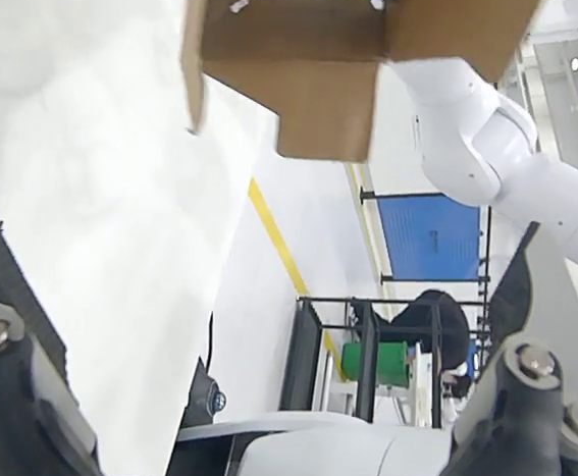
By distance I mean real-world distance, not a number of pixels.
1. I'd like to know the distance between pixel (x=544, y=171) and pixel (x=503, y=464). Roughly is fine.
around 0.53 meters
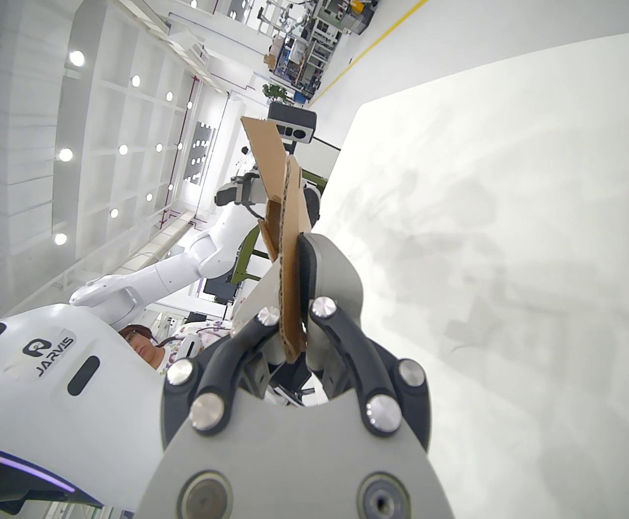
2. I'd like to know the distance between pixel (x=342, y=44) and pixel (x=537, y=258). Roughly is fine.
around 4.45 meters
